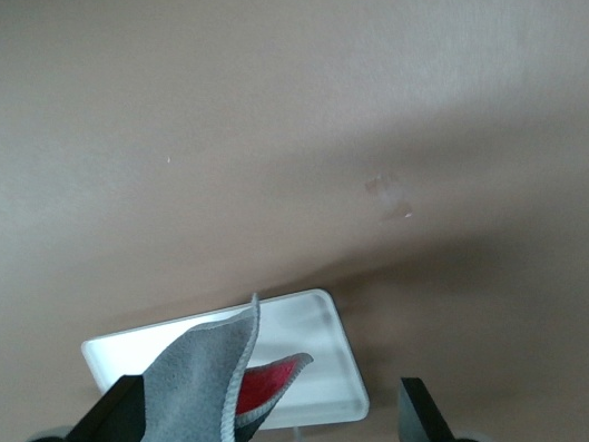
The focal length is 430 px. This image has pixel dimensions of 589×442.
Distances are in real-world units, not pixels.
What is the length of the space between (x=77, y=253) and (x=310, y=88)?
244 mm

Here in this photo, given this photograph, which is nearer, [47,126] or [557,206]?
[557,206]

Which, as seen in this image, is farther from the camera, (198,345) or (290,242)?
(290,242)

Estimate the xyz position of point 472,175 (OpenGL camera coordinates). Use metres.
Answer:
(0.106, 0.027, -0.255)

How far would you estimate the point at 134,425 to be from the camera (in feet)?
0.465

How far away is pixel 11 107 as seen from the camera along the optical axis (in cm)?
35.1

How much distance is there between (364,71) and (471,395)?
22.6cm

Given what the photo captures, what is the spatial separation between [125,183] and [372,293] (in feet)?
0.670

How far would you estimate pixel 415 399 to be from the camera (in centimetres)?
13.1

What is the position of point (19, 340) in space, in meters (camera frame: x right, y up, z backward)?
(-0.269, -0.117, -0.422)

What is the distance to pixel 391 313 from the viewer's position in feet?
0.963

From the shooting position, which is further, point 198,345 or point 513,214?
point 513,214

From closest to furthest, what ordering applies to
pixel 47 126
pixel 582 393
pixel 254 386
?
1. pixel 254 386
2. pixel 582 393
3. pixel 47 126

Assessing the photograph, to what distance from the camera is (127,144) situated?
12.79 inches

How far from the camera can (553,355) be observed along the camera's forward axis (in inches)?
10.50

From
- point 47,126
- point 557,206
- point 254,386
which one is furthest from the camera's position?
point 47,126

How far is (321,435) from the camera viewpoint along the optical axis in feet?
1.111

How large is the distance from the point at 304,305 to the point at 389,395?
90 mm

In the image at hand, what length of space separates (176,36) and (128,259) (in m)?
0.177

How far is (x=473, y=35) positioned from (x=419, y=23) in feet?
0.101

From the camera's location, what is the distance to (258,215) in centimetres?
30.6

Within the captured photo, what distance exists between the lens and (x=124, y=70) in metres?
0.310

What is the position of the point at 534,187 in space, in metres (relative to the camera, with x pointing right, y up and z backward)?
(0.139, 0.019, -0.246)
